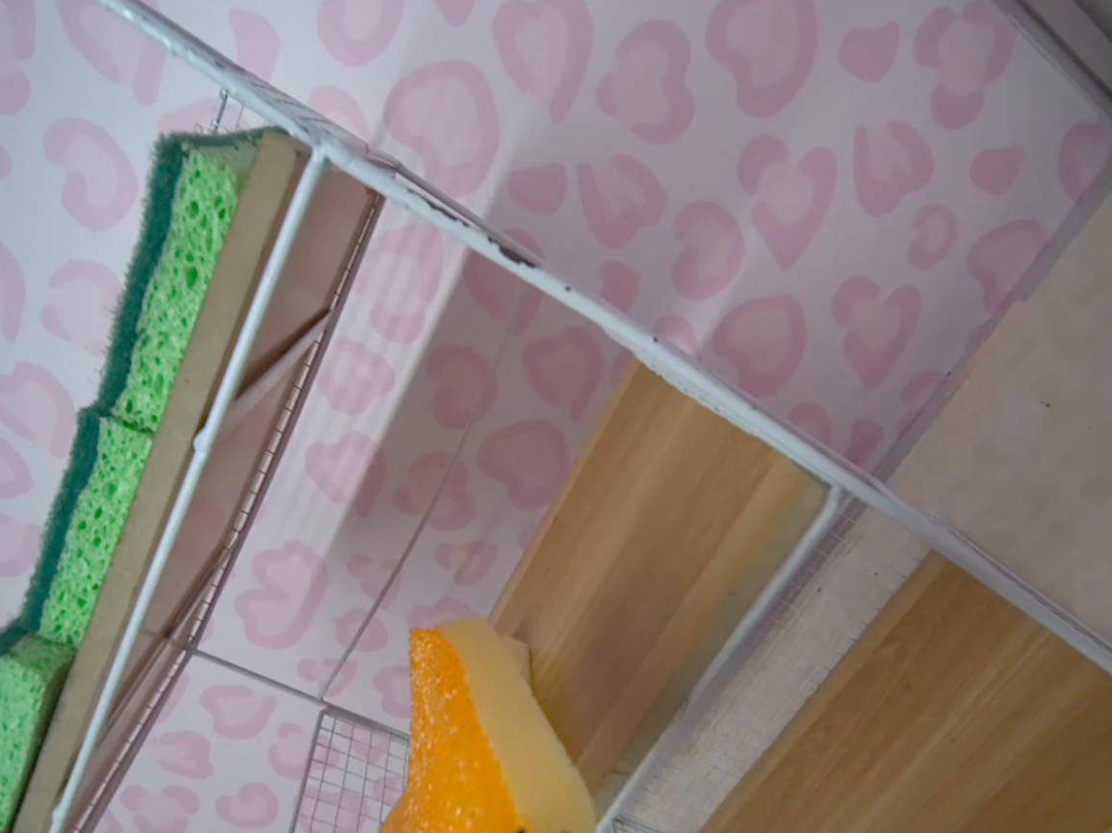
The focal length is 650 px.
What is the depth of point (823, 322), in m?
0.486
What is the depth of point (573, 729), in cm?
25.3
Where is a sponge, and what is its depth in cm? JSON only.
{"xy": [200, 165], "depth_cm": 14.7}
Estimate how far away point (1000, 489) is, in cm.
41.3
